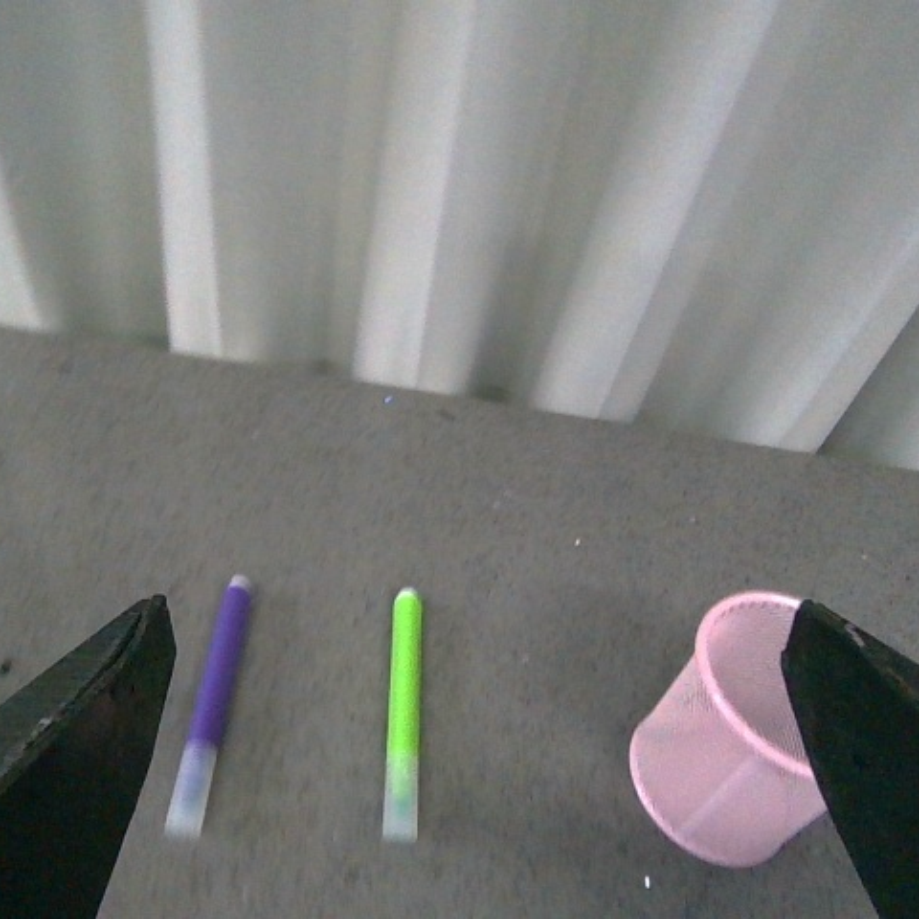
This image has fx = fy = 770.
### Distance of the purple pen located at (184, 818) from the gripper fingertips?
27.9 cm

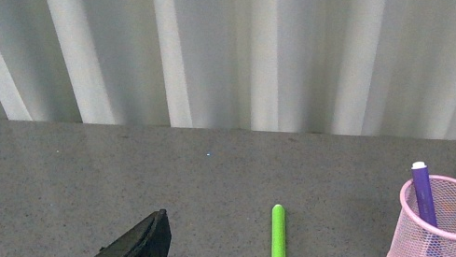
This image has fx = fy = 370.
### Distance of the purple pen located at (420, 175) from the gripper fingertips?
30.1 cm

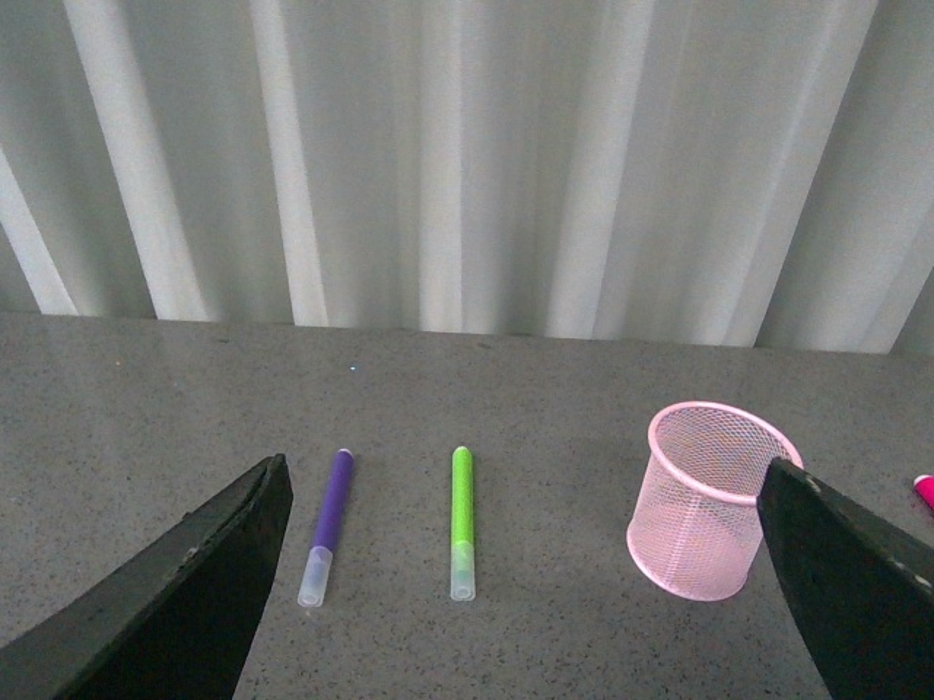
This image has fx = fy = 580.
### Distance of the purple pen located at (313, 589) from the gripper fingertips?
30.8 cm

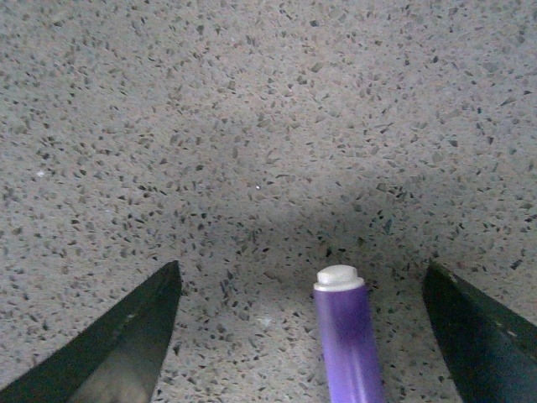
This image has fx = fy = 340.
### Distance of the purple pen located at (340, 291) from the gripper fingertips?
1.3 cm

